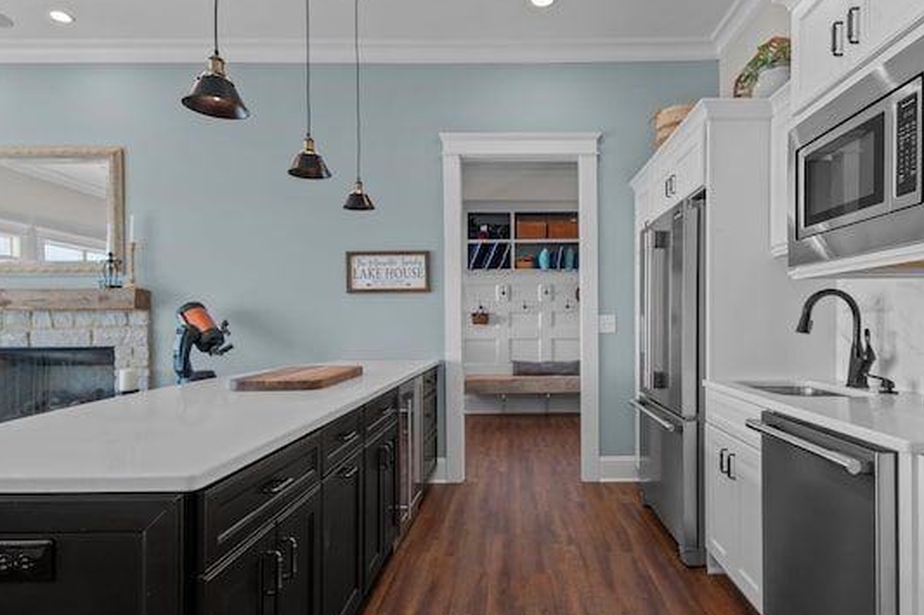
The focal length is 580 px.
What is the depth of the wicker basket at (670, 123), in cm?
329.5
